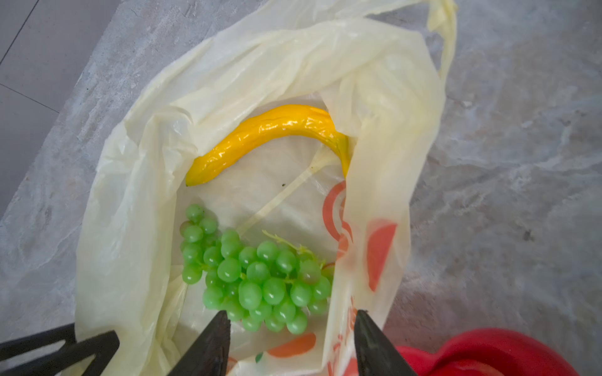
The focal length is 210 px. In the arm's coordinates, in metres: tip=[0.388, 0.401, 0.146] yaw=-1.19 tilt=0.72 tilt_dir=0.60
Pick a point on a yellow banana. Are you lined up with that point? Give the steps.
Yellow banana: at (271, 137)
Spot straight below the gripper: (311, 289)
Error right in the picture: about -0.045 m
Error up in the picture: about 0.143 m
Picture right, in the arm's axes = (cos(yaw), sin(yaw)) = (cos(-1.19), sin(-1.19)) = (0.372, -0.928)
Picture up, in the arm's axes = (-sin(yaw), cos(yaw)) = (0.928, 0.372)
Move = error right * picture right + error up * picture up = -0.045 * (0.372, -0.928) + 0.143 * (0.928, 0.372) = (0.116, 0.095) m
New position = tip + move = (0.388, 0.401) + (0.116, 0.095) = (0.504, 0.496) m
Distance to move = sqrt(0.116^2 + 0.095^2) = 0.150 m
Lined up (within 0.02 m)? 0.150 >= 0.02, so no
